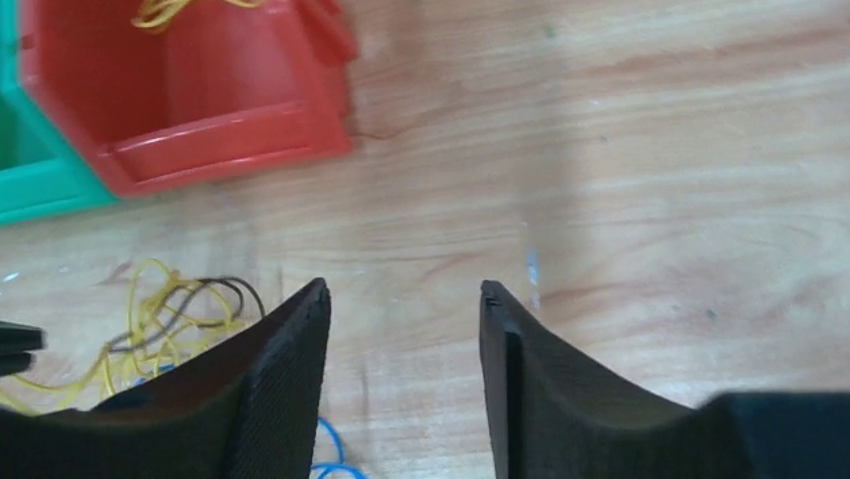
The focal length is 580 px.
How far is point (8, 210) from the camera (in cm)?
28.6
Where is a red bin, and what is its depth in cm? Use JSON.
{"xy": [202, 100], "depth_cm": 30.0}
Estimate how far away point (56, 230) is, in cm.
32.0
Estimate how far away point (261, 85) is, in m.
0.292
